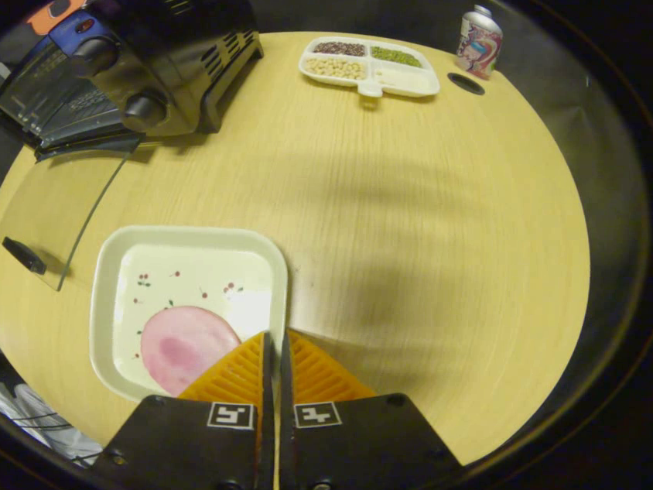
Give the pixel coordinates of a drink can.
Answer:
(476, 32)

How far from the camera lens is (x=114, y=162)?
0.586ft

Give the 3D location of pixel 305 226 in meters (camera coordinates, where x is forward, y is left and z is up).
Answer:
(0.161, 0.014, 0.014)

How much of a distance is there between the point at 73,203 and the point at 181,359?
0.25 m

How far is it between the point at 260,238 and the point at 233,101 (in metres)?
0.18

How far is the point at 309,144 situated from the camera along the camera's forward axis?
0.18 metres

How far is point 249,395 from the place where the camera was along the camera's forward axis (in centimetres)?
7.8

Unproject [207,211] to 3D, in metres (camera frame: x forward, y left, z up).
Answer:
(0.165, 0.087, 0.028)

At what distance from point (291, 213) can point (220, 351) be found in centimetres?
11.1

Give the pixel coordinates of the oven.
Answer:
(138, 56)

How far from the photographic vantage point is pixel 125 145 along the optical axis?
158 mm

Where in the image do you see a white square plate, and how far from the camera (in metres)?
(185, 265), 0.147 metres

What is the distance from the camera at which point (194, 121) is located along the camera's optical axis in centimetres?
15.6

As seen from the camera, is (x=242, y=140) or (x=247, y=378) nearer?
(x=247, y=378)

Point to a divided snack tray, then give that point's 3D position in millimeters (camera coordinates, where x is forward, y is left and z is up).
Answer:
(371, 70), at (198, -63, 206)

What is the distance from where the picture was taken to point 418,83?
0.19 meters

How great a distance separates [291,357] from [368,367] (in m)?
0.05

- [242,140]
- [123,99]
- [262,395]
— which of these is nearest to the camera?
[262,395]

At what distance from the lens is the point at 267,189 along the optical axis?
0.17 meters

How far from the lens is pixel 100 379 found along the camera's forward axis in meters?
0.10

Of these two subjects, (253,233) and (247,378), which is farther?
(253,233)
